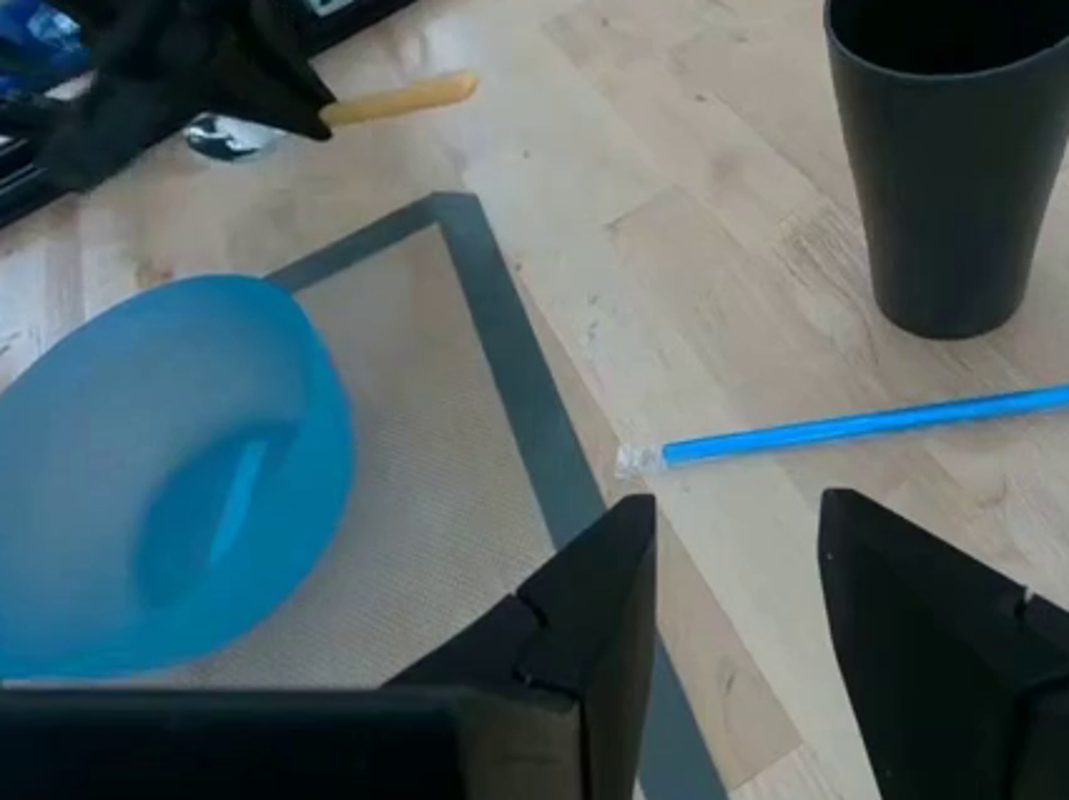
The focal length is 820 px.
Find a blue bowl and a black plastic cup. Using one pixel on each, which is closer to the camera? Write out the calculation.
Blue bowl: pixel (136, 505), depth ≈ 37.1 cm
Black plastic cup: pixel (967, 3), depth ≈ 26.3 cm
Comparison: 26.3 < 37.1
Closer to the camera: black plastic cup
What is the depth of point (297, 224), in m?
0.474
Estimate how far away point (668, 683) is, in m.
0.274
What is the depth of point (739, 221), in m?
0.381
